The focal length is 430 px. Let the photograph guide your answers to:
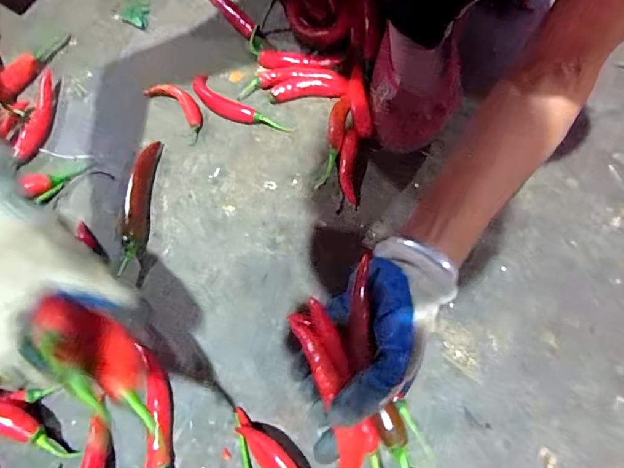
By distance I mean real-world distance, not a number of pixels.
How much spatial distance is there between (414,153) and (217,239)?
22.4cm

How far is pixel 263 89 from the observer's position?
495mm

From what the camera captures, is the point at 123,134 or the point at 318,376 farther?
the point at 123,134

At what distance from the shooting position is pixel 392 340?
28.7 centimetres

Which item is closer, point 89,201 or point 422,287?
point 422,287

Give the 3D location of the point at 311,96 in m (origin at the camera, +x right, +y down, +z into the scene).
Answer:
(0.000, -0.156, 0.485)

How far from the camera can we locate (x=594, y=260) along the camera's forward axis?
1.308ft

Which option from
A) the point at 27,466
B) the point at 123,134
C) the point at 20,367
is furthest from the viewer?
the point at 123,134

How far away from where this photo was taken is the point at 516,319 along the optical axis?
378 mm

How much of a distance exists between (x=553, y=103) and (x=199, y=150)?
34.0 centimetres

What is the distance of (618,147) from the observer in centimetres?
44.5

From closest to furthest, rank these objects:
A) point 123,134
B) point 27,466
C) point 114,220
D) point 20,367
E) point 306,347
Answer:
point 20,367, point 306,347, point 27,466, point 114,220, point 123,134

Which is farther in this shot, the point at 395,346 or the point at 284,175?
the point at 284,175

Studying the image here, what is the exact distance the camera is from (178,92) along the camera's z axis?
0.489 m

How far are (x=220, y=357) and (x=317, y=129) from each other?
0.256m

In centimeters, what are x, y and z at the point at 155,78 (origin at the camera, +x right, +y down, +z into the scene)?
(-18.1, -18.1, 51.2)

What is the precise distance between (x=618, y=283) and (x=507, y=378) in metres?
0.147

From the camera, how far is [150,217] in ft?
1.431

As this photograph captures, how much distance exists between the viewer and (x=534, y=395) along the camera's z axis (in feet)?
1.148

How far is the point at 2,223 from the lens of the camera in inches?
10.25

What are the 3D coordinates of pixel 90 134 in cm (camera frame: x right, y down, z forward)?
(-23.8, -10.8, 48.2)

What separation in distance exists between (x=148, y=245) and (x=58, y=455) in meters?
0.182

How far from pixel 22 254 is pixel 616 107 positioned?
0.574 m
